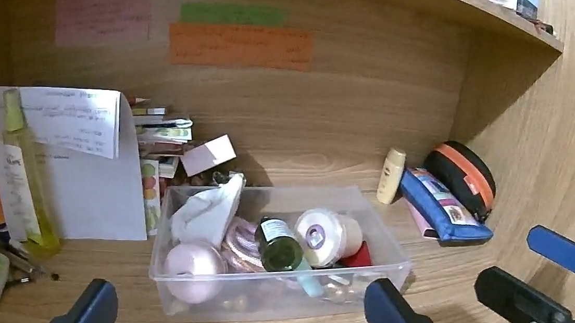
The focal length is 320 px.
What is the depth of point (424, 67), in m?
0.461
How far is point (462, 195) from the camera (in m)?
0.425
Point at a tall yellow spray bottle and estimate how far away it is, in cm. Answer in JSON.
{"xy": [25, 174], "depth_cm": 30.5}
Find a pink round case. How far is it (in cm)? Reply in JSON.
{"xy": [191, 266], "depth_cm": 28.8}
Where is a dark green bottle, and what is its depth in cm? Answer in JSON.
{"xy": [278, 245], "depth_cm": 29.5}
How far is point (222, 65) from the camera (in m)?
0.439
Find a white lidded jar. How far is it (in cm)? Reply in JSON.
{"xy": [325, 237], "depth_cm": 33.9}
